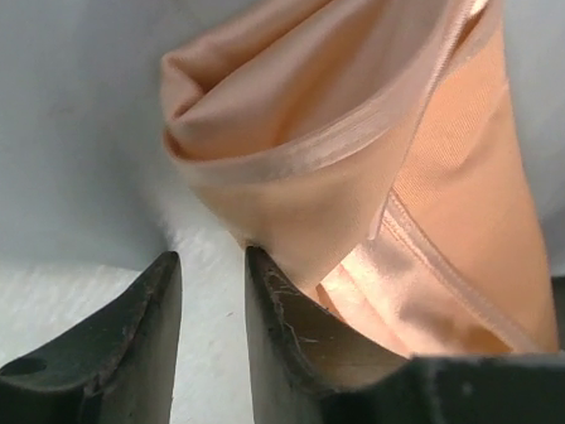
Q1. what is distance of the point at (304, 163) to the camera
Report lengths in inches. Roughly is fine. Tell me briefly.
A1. It's about 5 in away.

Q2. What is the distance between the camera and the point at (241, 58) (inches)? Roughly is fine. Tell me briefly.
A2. The point at (241, 58) sits about 5 in away.

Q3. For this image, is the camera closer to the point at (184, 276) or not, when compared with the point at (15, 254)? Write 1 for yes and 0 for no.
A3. 0

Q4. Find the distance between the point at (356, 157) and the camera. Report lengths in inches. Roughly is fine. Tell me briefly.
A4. 6 in, roughly.

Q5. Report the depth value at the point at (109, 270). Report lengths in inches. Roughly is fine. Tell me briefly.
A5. Depth: 6 in.

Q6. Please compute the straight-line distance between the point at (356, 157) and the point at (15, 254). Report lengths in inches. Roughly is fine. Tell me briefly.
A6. It's about 3 in.

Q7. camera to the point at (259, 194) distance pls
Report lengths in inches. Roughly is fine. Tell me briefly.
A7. Around 5 in.

